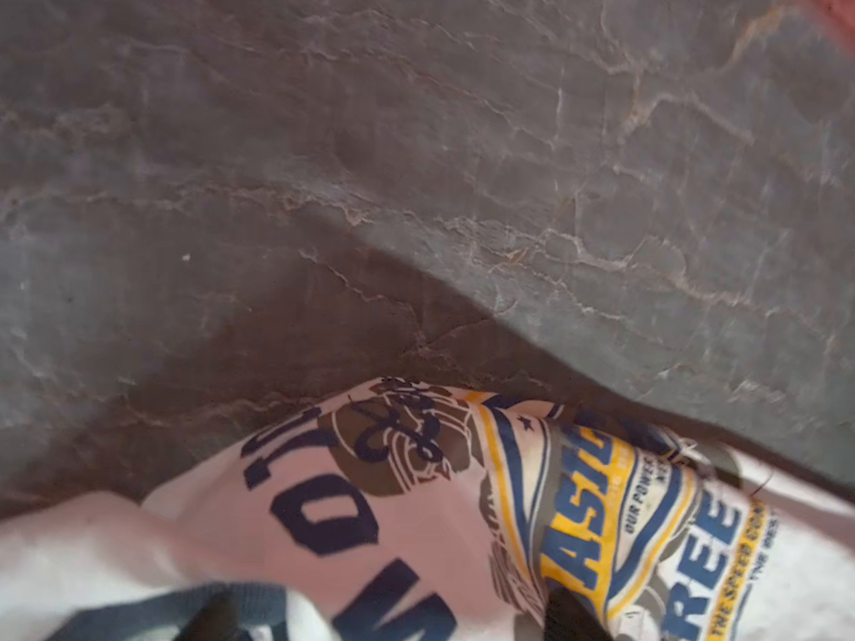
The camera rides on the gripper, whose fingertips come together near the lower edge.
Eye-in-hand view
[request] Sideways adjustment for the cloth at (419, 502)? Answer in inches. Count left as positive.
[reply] -0.3
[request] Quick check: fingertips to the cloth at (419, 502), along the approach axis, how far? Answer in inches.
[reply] 1.2
